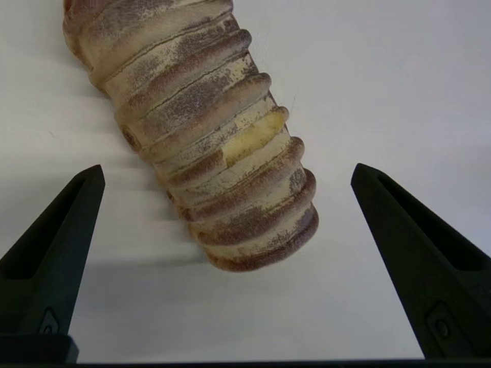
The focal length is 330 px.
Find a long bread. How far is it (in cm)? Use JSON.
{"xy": [203, 138], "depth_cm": 12.6}
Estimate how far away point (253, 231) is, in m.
0.134
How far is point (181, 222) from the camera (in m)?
0.169
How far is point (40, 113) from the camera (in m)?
0.145
